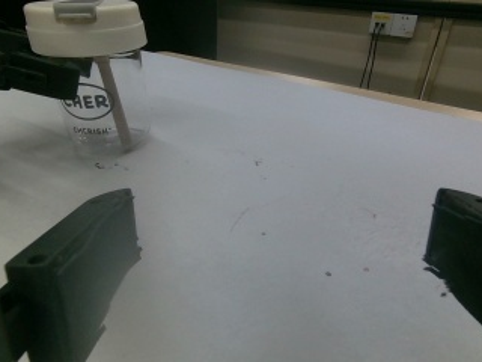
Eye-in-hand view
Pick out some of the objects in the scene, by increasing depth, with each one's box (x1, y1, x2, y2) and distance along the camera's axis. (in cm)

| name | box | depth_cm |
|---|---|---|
| clear cup | [60, 50, 151, 155] | 25.9 |
| white power outlet | [389, 14, 417, 38] | 127.6 |
| white power outlet | [369, 12, 393, 35] | 129.7 |

